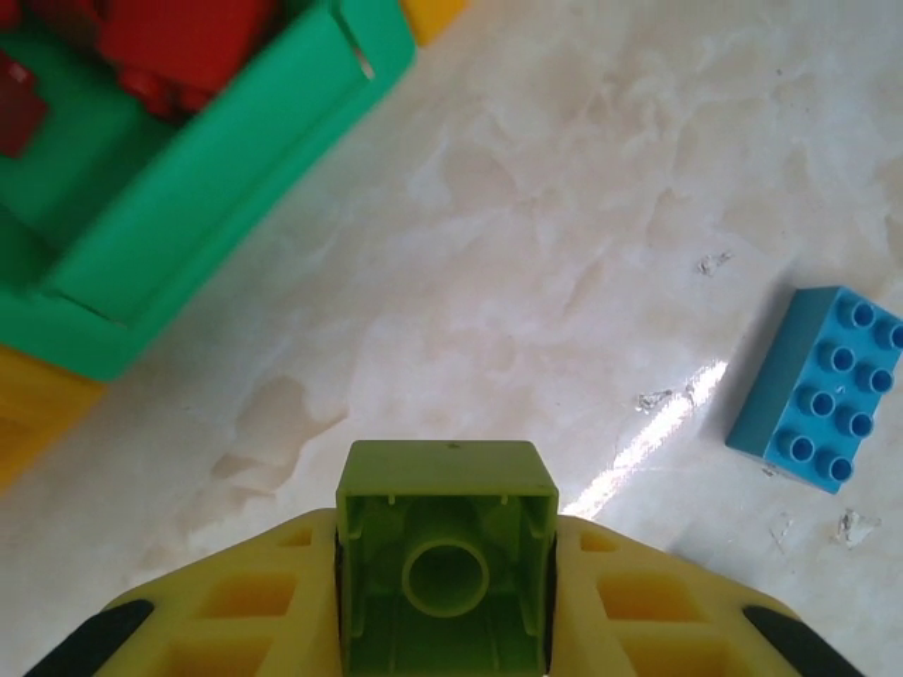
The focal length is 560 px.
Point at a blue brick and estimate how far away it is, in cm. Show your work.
Position in the image: (819, 388)
Opposite edges: (782, 470), (861, 297)
Span in the image = √((861 - 782)² + (470 - 297)²) = 190 px
Real span ≈ 6.2 cm
Depth = focal length × real span / span in the image = 560 × 6.2 / 190 = 18.3 cm
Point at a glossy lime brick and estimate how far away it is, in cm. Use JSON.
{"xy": [446, 494], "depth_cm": 7.6}
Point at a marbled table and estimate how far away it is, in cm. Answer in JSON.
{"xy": [565, 212], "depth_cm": 18.8}
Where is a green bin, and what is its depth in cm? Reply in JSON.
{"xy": [212, 184], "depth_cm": 13.6}
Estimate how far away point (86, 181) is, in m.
0.16
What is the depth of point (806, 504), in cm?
20.4
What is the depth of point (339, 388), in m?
0.18
